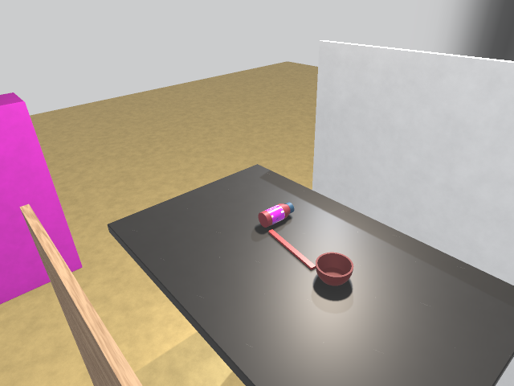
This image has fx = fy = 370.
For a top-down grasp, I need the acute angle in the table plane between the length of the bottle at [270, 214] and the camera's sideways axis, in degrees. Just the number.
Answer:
38
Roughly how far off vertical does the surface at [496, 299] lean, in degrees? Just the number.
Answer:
90
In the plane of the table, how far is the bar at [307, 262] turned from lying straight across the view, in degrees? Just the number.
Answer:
57
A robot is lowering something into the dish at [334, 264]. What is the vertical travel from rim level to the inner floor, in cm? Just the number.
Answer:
3
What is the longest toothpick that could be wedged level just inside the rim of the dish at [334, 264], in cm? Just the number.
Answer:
7
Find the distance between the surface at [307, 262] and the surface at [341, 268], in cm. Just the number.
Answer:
8
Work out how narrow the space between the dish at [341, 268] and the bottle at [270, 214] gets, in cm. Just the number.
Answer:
19
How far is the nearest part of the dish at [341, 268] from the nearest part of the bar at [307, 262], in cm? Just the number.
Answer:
1
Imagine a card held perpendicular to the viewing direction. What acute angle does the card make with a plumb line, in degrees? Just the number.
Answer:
30
